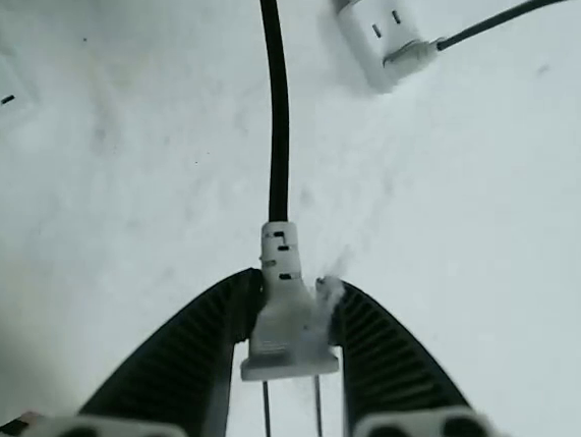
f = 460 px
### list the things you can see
gripper fingers, white plug, black cables, white outlet, white surface

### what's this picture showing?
A black gripper is holding a white two-prong plug on a black cable over a white surface, with a white outlet that has another cable going into it near the top right.

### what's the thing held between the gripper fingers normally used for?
It goes into an outlet to connect a device to electrical power.

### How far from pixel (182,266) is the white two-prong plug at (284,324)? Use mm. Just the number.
152

